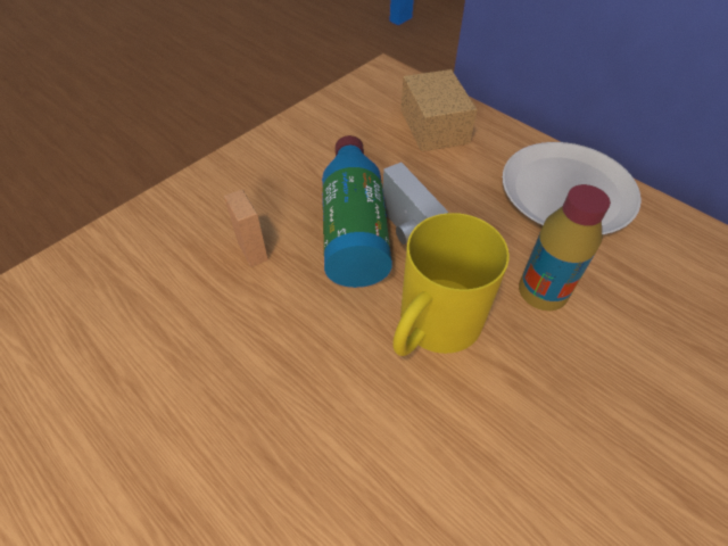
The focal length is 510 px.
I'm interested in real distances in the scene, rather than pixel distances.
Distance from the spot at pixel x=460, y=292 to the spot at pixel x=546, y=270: 4.1 inches
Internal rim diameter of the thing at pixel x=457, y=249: 2.8 inches
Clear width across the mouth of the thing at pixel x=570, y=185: 5.3 inches
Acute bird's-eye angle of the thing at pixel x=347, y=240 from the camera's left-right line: 86°
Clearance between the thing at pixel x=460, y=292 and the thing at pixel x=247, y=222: 5.2 inches
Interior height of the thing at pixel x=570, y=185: 0.3 inches
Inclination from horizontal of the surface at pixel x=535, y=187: 0°
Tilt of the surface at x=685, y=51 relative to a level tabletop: 90°
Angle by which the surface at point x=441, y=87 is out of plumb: 90°
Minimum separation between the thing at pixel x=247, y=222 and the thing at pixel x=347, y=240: 2.1 inches
